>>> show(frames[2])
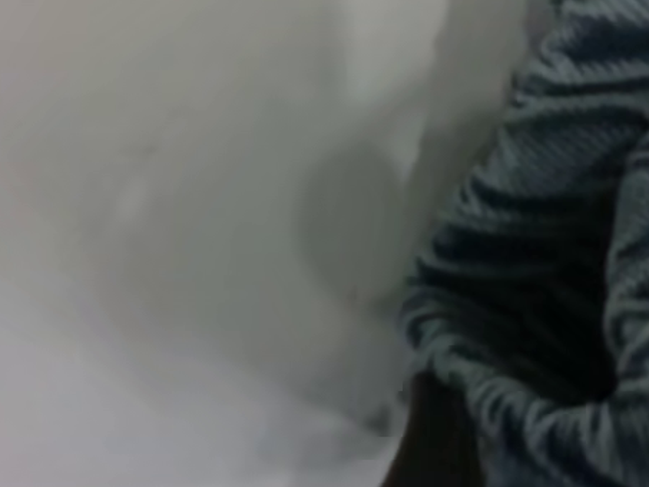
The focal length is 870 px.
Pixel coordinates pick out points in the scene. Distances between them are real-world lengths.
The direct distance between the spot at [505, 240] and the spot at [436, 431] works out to 31 millimeters.
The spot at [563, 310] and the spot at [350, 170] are 38 millimeters apart.
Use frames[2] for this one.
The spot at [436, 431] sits 106 millimeters from the camera.
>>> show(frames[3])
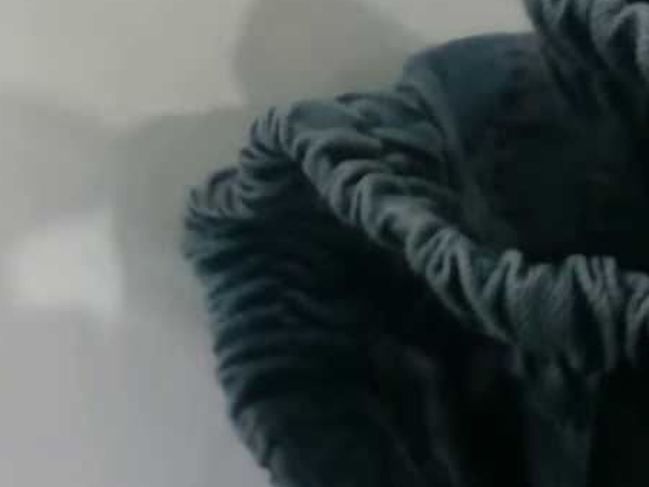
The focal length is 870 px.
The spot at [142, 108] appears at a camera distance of 204 millimeters.
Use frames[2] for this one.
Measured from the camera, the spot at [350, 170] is 130 millimeters away.
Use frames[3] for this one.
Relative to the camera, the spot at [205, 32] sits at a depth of 211 millimeters.
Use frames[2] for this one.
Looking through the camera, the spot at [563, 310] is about 128 millimeters away.
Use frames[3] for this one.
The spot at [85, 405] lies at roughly 197 millimeters from the camera.
